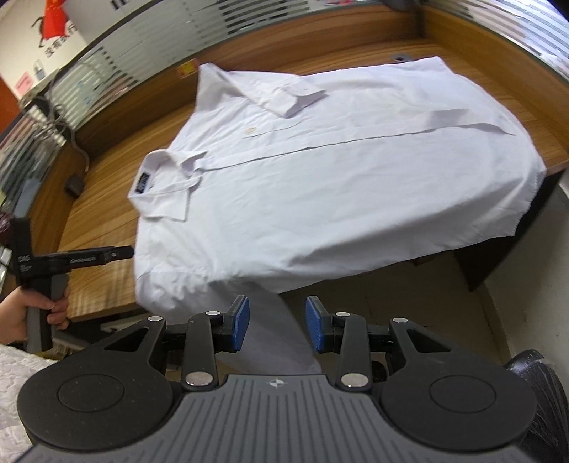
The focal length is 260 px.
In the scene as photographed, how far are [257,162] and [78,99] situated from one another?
0.634m

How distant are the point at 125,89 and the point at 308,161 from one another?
0.593 m

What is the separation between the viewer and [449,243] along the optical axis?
0.296 m

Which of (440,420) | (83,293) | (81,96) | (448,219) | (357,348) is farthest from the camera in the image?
(81,96)

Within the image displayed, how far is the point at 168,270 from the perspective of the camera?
0.329m

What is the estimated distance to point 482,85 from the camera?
14.11 inches

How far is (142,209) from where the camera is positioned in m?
0.417

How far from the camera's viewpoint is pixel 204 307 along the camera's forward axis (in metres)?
0.335

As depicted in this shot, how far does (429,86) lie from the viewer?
379 mm

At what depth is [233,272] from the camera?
0.304m

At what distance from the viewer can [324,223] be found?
11.88 inches

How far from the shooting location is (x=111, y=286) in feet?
1.235

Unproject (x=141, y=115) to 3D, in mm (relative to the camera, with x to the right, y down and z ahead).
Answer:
(-378, -356, 609)

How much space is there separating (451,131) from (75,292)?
2.313 ft

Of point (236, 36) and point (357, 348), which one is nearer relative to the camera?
point (357, 348)

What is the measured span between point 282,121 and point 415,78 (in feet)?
0.927

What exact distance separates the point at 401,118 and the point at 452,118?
87 millimetres

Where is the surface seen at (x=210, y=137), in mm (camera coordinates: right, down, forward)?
(-131, -206, 476)

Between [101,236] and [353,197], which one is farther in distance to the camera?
[101,236]

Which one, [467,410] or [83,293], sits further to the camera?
[83,293]

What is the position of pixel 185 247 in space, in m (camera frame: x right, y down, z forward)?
(-0.124, 0.004, 0.341)

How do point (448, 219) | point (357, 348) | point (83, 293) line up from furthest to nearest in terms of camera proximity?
point (83, 293) > point (448, 219) > point (357, 348)

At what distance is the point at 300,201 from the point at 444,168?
0.194 meters
